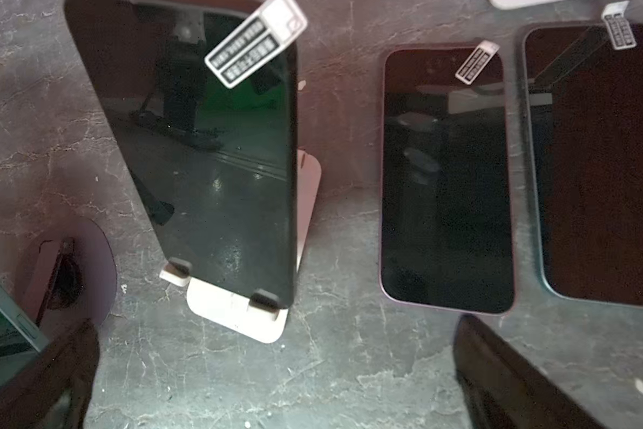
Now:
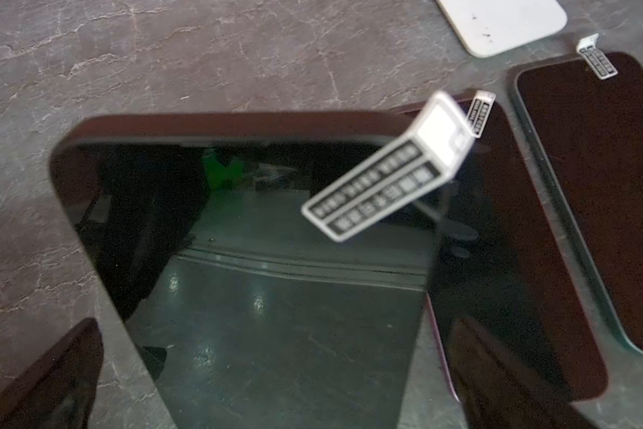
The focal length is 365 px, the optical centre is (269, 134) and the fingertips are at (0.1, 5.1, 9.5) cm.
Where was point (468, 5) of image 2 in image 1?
out of view
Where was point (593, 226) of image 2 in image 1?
[551, 182]
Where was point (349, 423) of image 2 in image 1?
[275, 271]
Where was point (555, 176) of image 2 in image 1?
[532, 133]
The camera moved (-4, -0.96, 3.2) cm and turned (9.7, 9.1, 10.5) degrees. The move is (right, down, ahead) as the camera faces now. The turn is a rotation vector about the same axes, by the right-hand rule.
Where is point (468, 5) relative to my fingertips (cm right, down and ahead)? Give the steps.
In image 1: out of view, so can't triangulate
Depth ~ 25.2 cm
Right of the camera ~ 13.8 cm
Down from the camera ~ -8.3 cm
Offset = (right, down, depth) - fingertips = (13.8, -8.3, 25.2) - (0.1, 5.1, 9.5) = (13.7, -13.4, 15.7) cm
If I closed now, would that point be between the fingertips? no
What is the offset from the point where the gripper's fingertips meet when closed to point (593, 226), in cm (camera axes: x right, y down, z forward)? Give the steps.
In image 1: (551, 182)
Lens distortion: small
Without the rotation = (551, 182) rotated by (-9.7, -9.1, -10.5) degrees = (482, 194)
Disparity in x = 482 - 593 = -111 px
Pixels from centre = 482 - 269 = 213 px
Depth = (focal length * move right - pixels from centre * move ahead) / disparity = (365 * (-4) - 213 * 3.2) / (-111) = (-1460 - 681.6) / (-111) = -2141.6 / (-111) = 19.3 cm
Right of the camera ~ 17.2 cm
Down from the camera ~ 4.6 cm
Offset = (right, down, depth) - fingertips = (17.2, 4.6, 19.3) - (0.1, 5.1, 9.5) = (17.1, -0.5, 9.8) cm
If I closed now, would that point be between the fingertips? no
